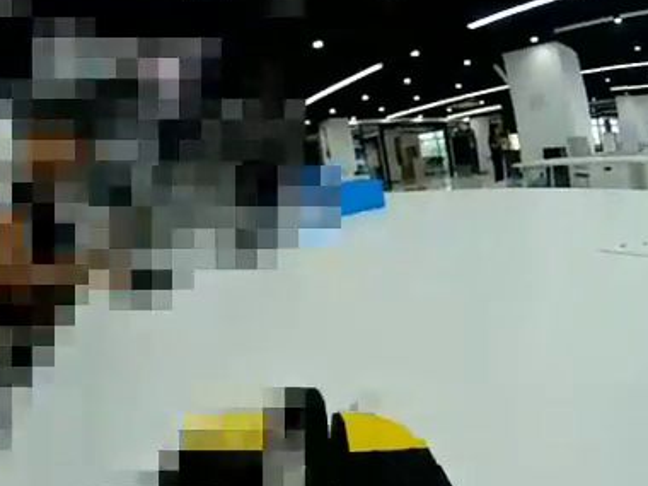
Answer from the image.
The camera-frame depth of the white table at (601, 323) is 19.7cm.
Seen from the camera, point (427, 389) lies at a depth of 18.7cm.
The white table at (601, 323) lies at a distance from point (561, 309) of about 4.1cm.
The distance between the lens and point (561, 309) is 23.5cm.
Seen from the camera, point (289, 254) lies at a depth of 61.2cm.
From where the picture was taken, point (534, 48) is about 473.8cm away.
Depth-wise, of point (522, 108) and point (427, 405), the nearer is point (427, 405).
